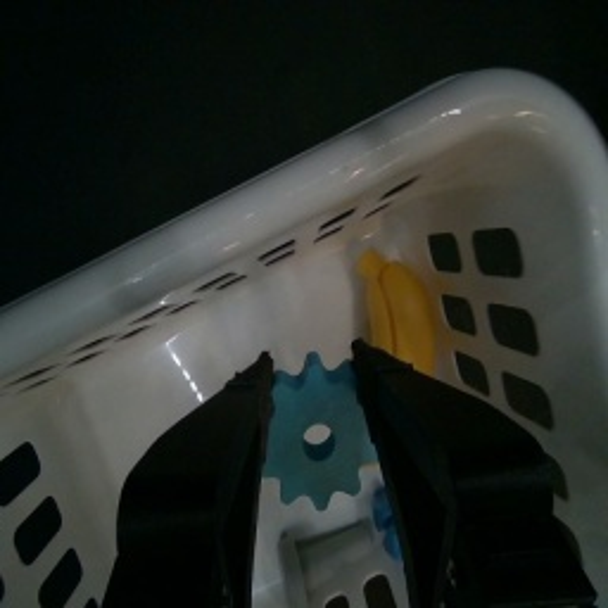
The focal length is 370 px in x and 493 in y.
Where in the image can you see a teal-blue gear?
(317, 447)

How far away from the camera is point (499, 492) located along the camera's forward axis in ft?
0.233
